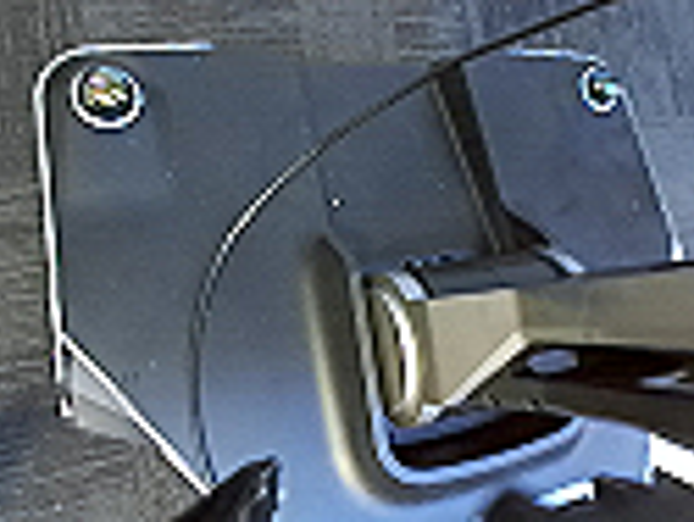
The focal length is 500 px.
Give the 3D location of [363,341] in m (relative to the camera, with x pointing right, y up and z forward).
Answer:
(0.013, -0.064, 0.391)

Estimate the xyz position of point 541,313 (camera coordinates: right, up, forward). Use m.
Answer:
(0.102, -0.028, 0.263)

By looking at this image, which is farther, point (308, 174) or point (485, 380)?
point (308, 174)

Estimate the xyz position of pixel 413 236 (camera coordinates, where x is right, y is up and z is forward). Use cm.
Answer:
(6.8, 2.5, 50.8)

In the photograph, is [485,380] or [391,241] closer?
[485,380]

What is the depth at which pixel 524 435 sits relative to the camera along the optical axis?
459mm

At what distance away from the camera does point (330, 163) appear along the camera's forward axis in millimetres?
508

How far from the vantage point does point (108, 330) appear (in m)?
0.372

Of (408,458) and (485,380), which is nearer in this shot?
(485,380)

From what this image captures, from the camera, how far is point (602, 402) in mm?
248

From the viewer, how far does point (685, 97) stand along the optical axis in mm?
1037

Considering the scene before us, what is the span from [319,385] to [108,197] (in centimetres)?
22.9

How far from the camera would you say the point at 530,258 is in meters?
0.422

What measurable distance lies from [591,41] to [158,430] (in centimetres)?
101.5

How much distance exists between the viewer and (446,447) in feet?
1.520

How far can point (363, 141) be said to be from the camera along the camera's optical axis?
0.532m

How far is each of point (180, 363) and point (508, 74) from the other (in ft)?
1.546

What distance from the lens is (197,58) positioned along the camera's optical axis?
1.490 feet

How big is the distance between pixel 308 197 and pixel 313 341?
0.131 m

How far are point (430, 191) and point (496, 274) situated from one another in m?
0.163

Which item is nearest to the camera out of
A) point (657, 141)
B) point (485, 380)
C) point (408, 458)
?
point (485, 380)

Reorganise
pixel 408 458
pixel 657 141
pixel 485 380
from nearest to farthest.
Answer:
pixel 485 380
pixel 408 458
pixel 657 141
